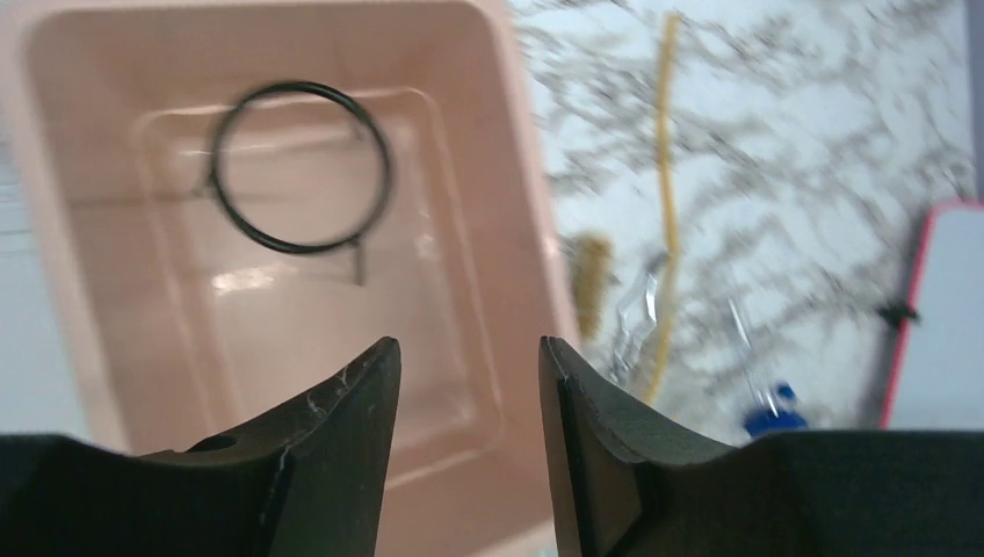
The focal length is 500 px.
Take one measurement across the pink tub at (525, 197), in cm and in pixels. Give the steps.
Physical span ≈ 21.5 cm
Edges: (49, 278), (563, 278)
Span in the image = 563 - 49 = 514 px
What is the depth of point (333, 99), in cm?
32.3
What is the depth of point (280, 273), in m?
0.345
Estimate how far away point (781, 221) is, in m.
0.518
